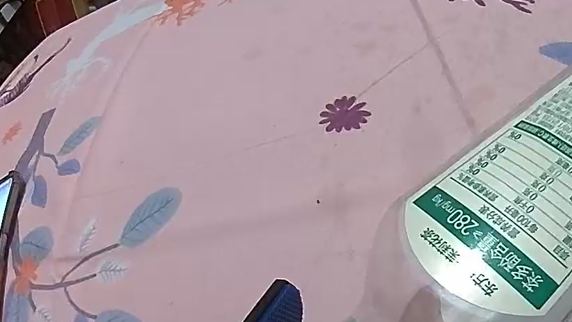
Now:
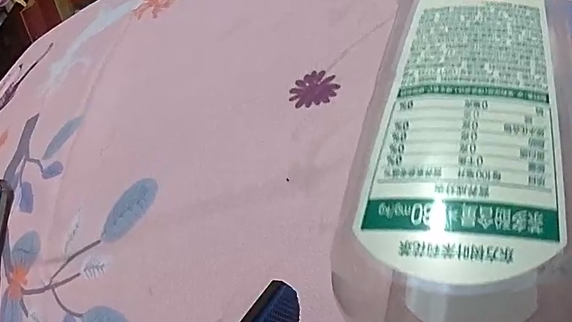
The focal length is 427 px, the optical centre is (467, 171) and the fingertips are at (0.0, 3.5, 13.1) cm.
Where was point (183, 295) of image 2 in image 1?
[205, 307]
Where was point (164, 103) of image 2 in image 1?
[189, 114]
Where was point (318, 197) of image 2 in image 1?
[349, 223]
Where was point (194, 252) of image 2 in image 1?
[218, 266]
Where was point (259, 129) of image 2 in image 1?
[286, 151]
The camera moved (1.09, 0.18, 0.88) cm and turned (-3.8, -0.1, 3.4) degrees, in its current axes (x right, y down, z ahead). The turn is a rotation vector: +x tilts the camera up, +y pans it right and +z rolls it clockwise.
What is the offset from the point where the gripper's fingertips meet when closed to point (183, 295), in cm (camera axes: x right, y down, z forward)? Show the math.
In image 1: (205, 307)
Lens distortion: too large to triangulate
Depth ≈ 13.8 cm
Right of the camera ≈ -11.4 cm
Down from the camera ≈ 5.0 cm
From the fingertips = (right, down, depth) − fingertips = (-11.4, 5.0, 13.8) − (0.0, 3.5, 13.1) = (-11.4, 1.5, 0.7) cm
Is that point where the fingertips would close? no
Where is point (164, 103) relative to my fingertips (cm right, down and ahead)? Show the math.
In image 1: (189, 114)
Lens distortion: too large to triangulate
Depth ≈ 20.7 cm
Right of the camera ≈ -18.2 cm
Down from the camera ≈ -4.1 cm
From the fingertips = (right, down, depth) − fingertips = (-18.2, -4.1, 20.7) − (0.0, 3.5, 13.1) = (-18.2, -7.6, 7.6) cm
Is that point where the fingertips would close? no
